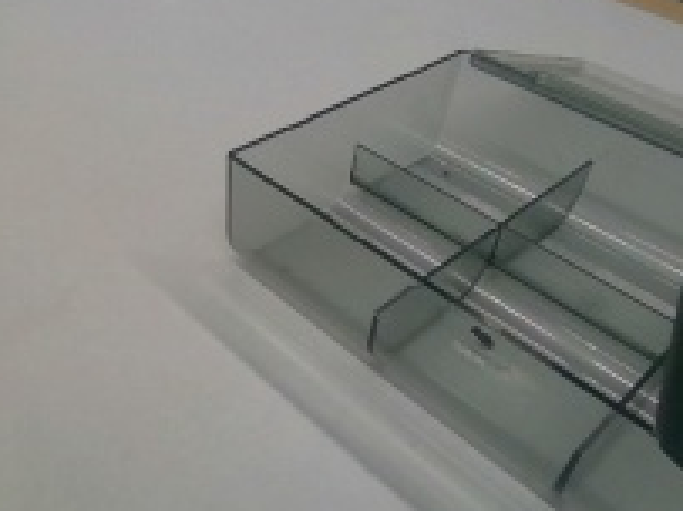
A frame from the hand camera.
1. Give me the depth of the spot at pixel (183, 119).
30.9 cm.
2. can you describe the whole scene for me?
a clear, grey-tinted plastic container sits on a whitish surface, with thin dividers splitting its inside into compartments. there's a small dark mark or bit near one of the dividers, and a dark shape pokes in at the right edge. the top right corner shows a bit of something tan.
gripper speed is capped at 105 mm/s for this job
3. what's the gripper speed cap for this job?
the gripper speed is capped at 105 mm/s.
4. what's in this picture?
a see-through grey plastic box with dividers inside, sitting on a plain pale surface.
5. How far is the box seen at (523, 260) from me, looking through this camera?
25.1 cm.
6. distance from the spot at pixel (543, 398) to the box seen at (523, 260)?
8.6 cm.
